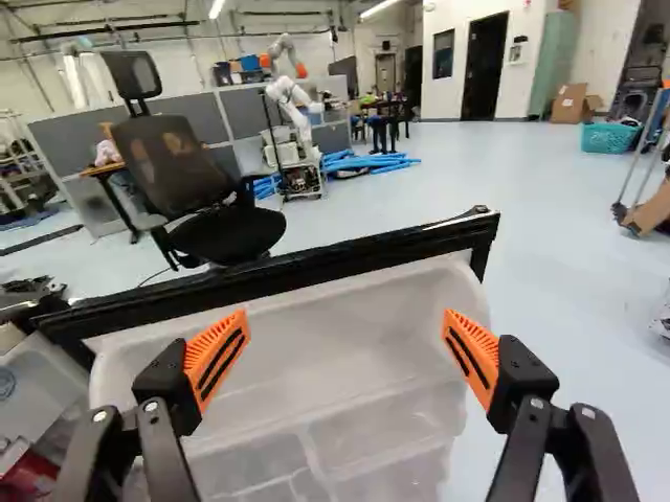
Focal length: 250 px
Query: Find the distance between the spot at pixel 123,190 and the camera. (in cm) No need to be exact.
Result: Somewhere near 259 centimetres.
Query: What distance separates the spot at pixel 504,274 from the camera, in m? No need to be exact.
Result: That's 1.44 metres.
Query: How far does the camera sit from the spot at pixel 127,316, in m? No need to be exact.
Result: Close to 0.24 metres.
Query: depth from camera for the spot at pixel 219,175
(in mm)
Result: It's about 1381 millimetres away.
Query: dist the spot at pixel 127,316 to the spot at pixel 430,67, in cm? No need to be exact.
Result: roughly 899 centimetres
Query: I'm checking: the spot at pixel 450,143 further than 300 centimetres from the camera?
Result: Yes
